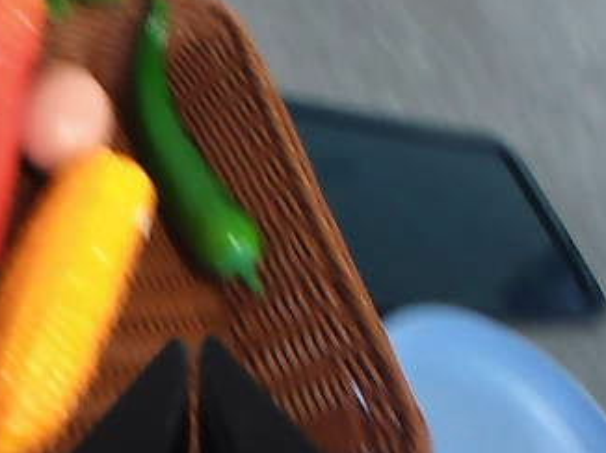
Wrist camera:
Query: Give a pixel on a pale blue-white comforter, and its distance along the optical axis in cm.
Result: pale blue-white comforter not found
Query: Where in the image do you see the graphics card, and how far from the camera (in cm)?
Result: not in the image
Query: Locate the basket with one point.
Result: x=311, y=344
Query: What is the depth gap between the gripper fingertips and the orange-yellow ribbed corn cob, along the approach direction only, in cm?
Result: 15.9cm
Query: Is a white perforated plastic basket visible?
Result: no
